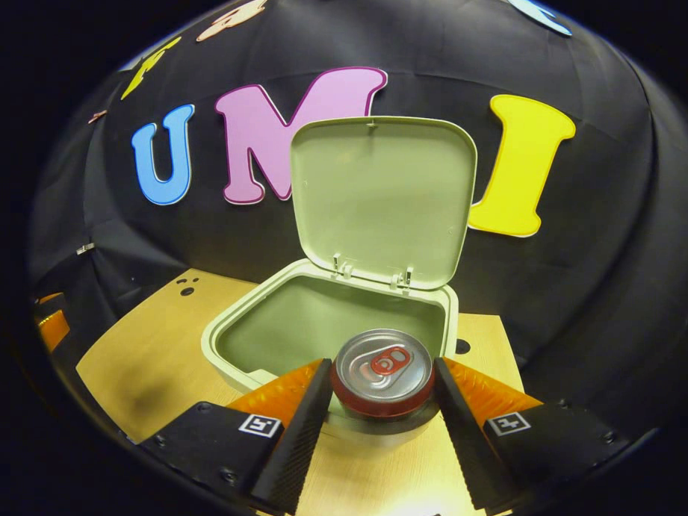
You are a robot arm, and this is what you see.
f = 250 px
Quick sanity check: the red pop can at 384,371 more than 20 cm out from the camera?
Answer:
no
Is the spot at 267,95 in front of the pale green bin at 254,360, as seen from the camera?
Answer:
no
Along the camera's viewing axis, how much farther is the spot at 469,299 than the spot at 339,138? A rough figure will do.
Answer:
32 cm
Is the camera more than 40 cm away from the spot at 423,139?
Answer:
no
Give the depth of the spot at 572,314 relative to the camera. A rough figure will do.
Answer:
41 cm
